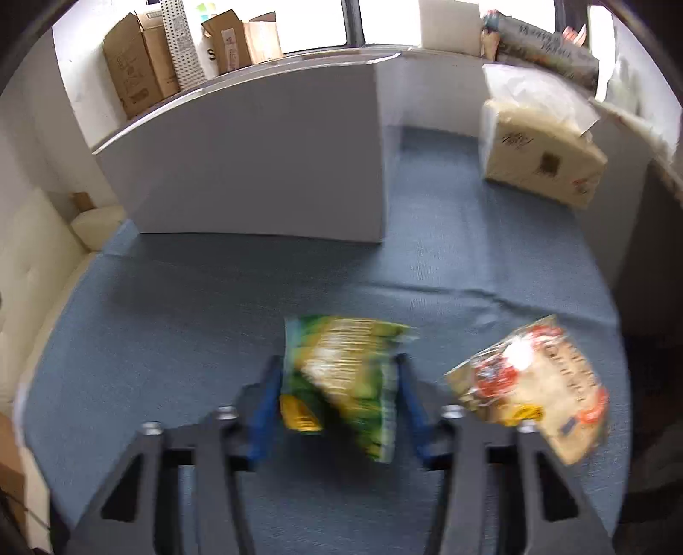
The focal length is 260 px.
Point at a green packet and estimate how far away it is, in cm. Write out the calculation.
Position in the image: (340, 363)
Endpoints: (283, 377), (396, 393)
Size in the image = sqrt((396 - 283)^2 + (393 - 377)^2) = 114 px
Real size ≈ 4.5 cm
Distance = focal length * real size / size in the image = 260 * 4.5 / 114 = 10.3 cm
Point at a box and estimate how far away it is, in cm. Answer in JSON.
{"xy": [529, 151], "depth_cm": 17.1}
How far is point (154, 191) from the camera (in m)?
0.182
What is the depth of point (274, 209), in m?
0.175
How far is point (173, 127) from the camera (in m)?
0.126
